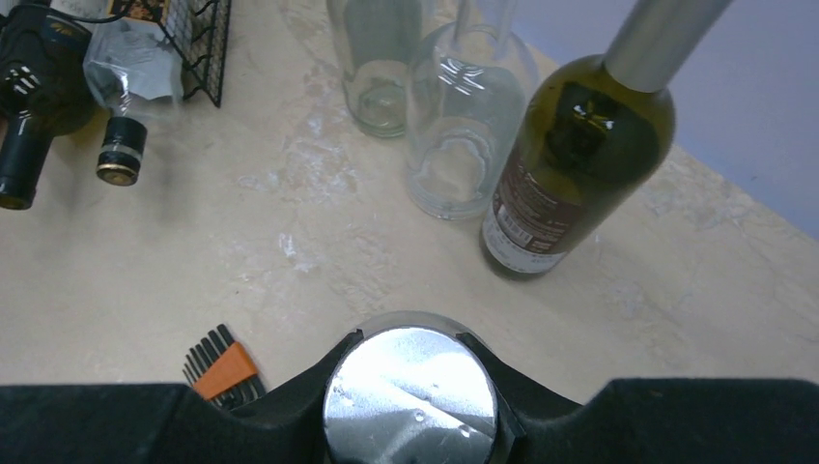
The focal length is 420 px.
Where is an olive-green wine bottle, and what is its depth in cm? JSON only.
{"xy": [595, 134], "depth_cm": 19.1}
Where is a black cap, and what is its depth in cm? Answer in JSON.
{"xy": [118, 163], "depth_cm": 33.3}
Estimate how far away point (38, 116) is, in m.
0.36
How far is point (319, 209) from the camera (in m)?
0.40
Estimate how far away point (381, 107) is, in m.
0.38
